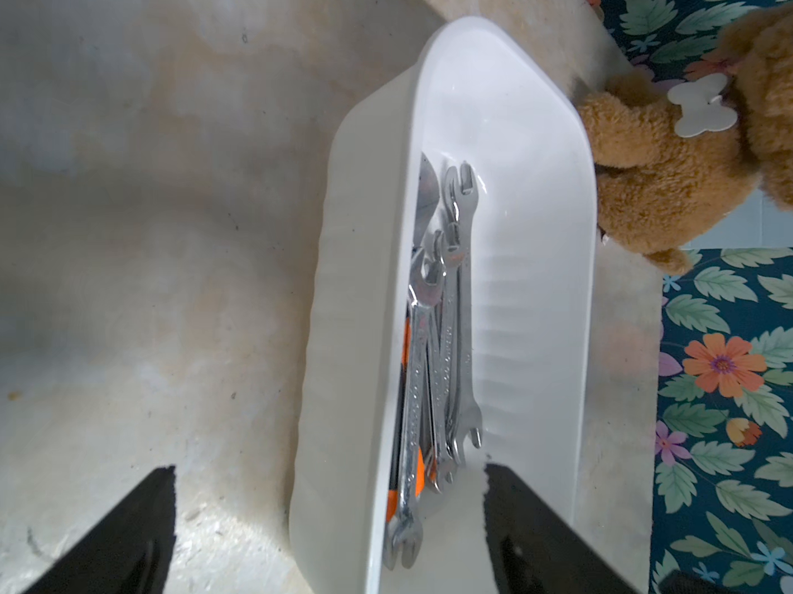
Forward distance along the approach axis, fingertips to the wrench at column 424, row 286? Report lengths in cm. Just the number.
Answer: 12.0
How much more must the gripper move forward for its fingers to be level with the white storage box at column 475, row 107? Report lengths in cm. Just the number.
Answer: 13.9
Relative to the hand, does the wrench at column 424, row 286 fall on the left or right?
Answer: right
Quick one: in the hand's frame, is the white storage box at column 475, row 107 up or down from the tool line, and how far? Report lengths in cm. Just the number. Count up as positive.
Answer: 7.2
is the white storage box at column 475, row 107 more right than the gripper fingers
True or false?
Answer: True.
